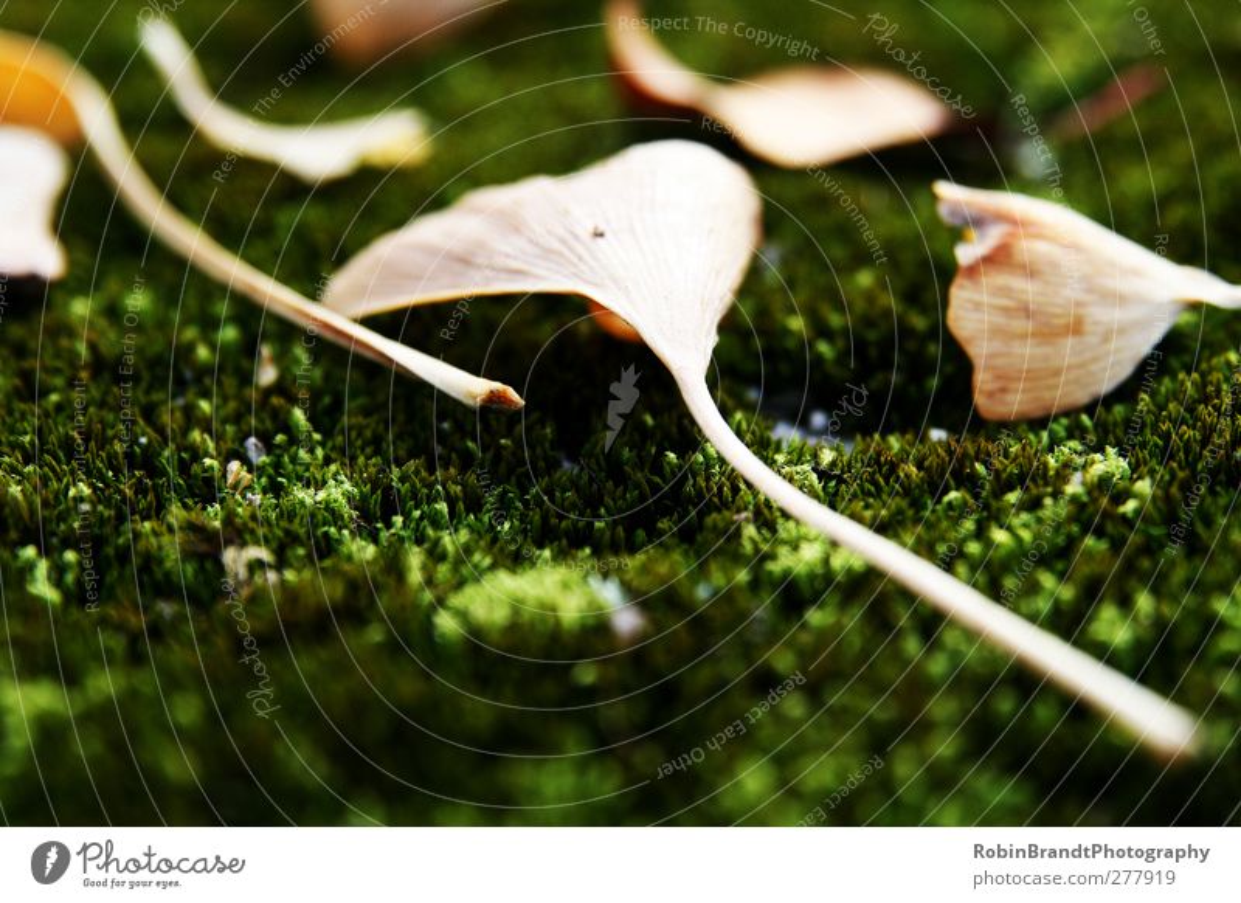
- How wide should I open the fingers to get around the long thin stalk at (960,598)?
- 0.2cm
